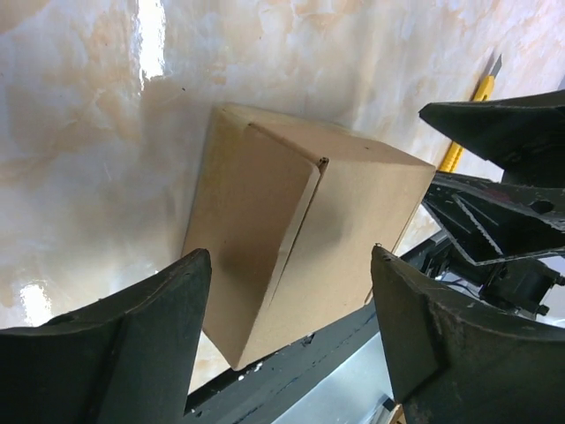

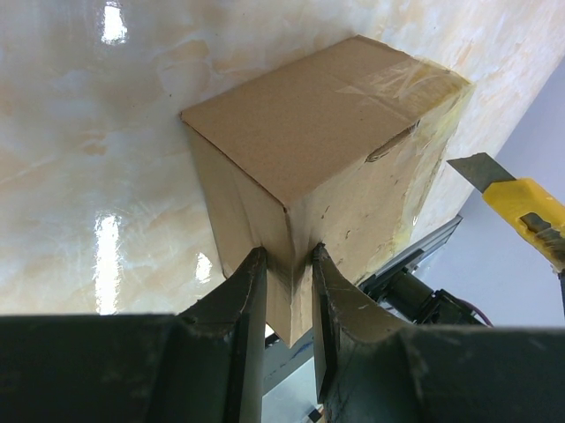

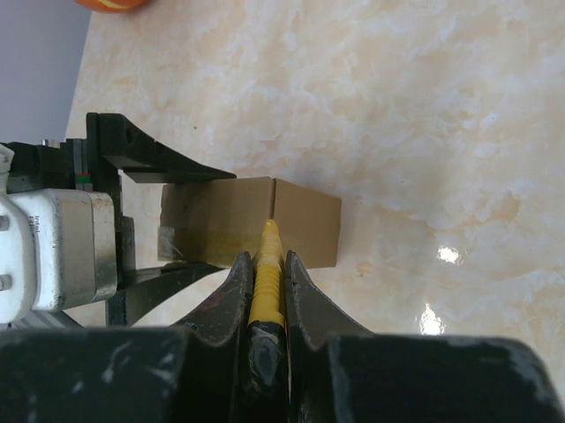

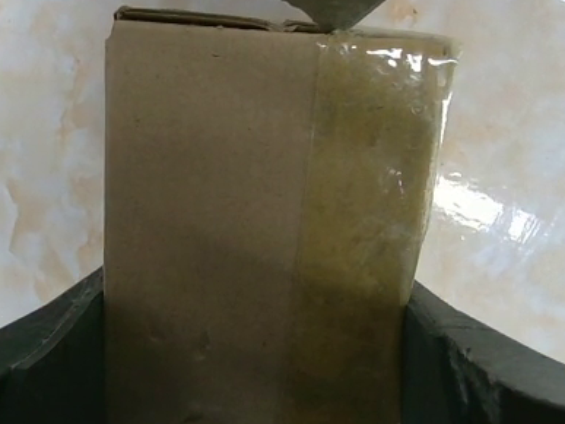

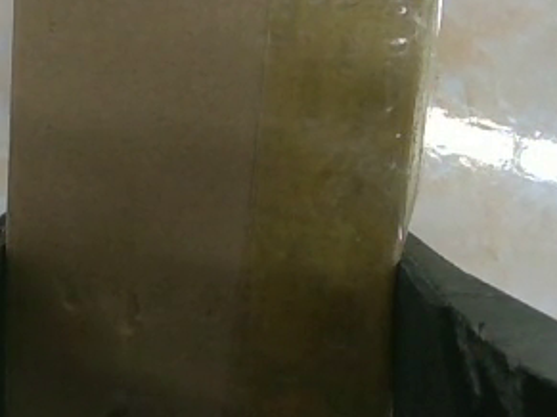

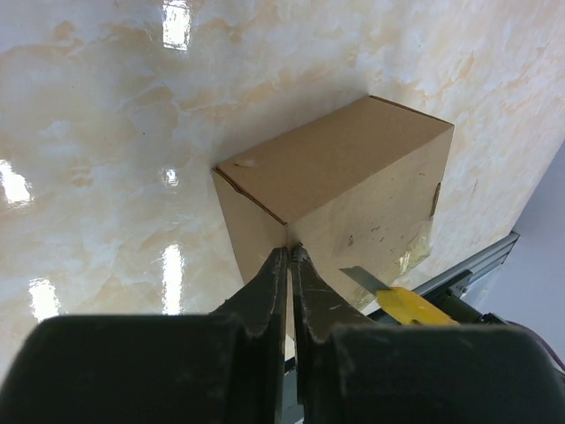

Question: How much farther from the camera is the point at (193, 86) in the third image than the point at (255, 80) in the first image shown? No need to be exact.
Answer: 11 in

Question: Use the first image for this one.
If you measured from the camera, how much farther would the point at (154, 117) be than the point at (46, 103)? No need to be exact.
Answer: 1 in

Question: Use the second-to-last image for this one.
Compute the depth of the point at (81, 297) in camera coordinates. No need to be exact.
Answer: 4 in

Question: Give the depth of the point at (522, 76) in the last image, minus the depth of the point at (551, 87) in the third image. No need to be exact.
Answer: 4 in

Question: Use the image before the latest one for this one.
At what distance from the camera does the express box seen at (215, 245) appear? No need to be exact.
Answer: 4 in

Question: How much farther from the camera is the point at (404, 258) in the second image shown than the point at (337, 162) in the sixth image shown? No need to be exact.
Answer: 17 in

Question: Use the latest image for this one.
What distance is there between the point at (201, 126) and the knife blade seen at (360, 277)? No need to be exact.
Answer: 4 in

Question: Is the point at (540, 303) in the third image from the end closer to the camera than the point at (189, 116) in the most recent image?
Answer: no

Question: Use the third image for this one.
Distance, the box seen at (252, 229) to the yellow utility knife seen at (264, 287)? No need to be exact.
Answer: 5 in

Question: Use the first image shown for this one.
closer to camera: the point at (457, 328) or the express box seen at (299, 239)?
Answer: the point at (457, 328)

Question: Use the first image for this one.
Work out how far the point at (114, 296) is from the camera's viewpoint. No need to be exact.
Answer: 4 in

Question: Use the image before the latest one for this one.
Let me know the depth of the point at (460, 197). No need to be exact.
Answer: 9 in

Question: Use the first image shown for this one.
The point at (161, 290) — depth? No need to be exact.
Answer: 4 in

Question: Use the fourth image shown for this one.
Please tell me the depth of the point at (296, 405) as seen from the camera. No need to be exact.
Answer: 5 in

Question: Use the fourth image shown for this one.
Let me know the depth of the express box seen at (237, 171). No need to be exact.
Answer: 4 in

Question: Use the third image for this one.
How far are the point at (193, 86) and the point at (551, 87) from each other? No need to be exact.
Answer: 14 in

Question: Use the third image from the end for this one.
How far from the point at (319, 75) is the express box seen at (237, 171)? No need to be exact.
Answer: 1 in

